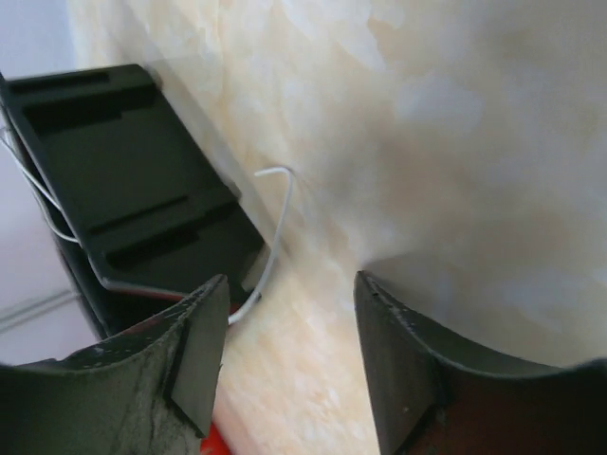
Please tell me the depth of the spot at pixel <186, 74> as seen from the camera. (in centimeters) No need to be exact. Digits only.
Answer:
20
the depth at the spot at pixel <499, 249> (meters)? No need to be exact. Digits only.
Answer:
0.10
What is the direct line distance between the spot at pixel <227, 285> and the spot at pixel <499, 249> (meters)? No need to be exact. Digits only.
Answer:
0.09
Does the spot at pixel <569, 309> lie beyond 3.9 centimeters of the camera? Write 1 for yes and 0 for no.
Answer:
1
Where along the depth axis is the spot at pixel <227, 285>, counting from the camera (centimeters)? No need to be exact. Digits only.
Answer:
14
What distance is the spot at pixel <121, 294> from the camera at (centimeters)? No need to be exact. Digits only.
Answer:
27
